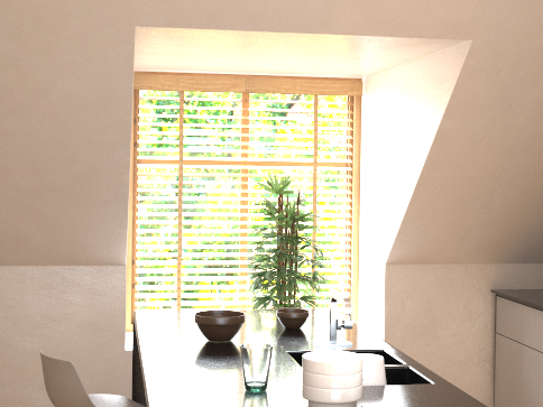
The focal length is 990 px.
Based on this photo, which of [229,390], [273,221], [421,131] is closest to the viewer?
[229,390]

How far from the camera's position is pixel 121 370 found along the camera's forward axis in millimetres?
5452

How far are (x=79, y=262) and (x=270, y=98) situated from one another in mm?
1643

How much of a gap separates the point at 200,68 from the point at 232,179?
771mm

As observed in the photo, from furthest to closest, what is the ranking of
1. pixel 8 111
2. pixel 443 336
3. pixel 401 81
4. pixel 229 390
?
pixel 443 336, pixel 401 81, pixel 8 111, pixel 229 390

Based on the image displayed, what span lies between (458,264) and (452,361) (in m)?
0.57

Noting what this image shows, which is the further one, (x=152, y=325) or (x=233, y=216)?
(x=233, y=216)

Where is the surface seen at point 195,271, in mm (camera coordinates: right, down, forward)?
(-457, 413, 6051)

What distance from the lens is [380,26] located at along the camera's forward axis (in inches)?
165

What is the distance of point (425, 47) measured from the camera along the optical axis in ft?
15.1

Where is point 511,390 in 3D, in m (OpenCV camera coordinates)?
(1.33, 1.04, 5.52)

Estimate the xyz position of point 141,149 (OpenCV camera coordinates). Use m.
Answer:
(-0.78, -0.32, 5.98)

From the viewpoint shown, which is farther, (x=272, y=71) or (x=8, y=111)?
(x=272, y=71)

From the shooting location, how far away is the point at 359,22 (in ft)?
13.6

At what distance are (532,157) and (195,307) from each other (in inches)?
91.2

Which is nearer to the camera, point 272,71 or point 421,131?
point 421,131

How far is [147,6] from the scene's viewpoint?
3986mm

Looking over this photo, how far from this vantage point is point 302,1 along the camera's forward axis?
4035 millimetres

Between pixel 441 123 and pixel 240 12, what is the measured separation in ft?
4.01

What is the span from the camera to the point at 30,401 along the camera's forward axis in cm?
538

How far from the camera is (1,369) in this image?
5.35m

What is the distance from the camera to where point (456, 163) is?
4980 millimetres

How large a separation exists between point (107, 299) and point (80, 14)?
1.93 meters
